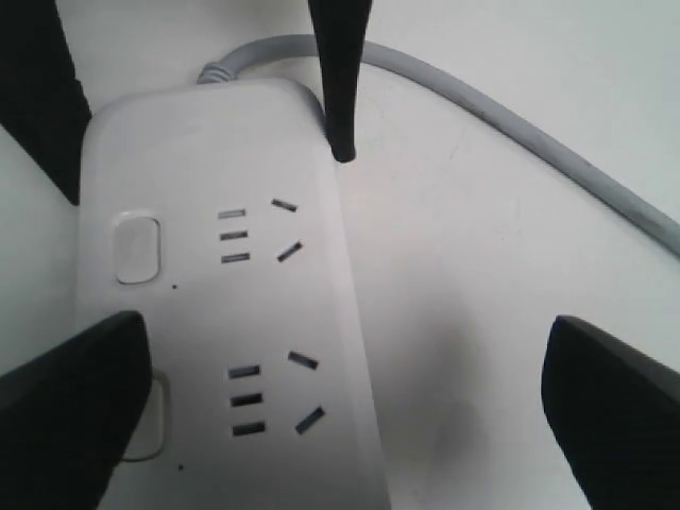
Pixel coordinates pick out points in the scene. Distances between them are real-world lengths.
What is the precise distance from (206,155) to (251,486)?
83mm

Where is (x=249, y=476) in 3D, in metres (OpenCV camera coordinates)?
(-0.020, 0.054, 0.116)

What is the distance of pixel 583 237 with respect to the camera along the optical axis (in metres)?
0.164

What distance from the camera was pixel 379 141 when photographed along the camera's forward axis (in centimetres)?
17.4

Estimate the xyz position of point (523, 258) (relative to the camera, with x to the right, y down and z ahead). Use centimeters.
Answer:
(5.6, 0.9, 16.1)

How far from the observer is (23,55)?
12.7 cm

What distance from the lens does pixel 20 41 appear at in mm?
126

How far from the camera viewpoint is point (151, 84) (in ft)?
0.592

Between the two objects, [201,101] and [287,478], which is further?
[201,101]

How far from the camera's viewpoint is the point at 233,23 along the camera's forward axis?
0.619 ft

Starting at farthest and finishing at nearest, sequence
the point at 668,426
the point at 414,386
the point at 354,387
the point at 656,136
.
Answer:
the point at 656,136, the point at 414,386, the point at 354,387, the point at 668,426

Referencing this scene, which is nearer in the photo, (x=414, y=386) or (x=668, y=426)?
(x=668, y=426)

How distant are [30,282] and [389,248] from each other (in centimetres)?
10.8

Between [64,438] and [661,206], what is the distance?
6.78 inches

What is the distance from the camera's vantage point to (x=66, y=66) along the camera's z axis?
0.464 ft

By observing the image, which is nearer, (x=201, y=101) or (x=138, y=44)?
(x=201, y=101)

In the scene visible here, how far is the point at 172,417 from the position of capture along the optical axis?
4.72 inches

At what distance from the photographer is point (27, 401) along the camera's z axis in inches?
3.09

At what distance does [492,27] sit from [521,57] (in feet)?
0.052

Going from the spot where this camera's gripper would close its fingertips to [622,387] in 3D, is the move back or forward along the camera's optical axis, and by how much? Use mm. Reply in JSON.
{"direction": "back", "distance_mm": 28}

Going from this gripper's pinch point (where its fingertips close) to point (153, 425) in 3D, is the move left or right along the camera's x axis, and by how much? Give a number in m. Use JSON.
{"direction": "left", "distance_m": 0.043}

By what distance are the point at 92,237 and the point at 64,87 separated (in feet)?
0.137

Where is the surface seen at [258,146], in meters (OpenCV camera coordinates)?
(-0.022, -0.023, 0.145)

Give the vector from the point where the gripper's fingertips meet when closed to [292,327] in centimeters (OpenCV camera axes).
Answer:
(-1.3, -1.0, 0.7)

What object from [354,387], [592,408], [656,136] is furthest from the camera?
[656,136]

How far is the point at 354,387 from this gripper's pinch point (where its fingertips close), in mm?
5

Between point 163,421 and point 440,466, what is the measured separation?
73 millimetres
